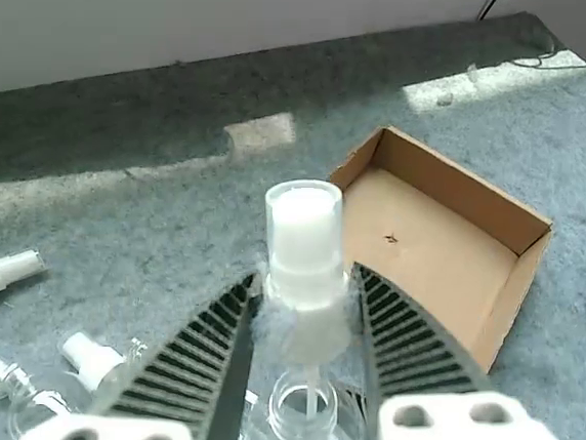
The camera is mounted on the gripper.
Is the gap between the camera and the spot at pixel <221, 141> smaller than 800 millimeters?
Yes
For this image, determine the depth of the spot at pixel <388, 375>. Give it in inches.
About 3.6 inches
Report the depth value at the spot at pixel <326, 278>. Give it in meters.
About 0.115 meters
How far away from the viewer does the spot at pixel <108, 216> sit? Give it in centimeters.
About 34.0 centimeters
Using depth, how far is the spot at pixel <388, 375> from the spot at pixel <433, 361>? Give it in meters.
About 0.010 meters
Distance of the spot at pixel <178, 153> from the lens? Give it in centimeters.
About 38.7 centimeters
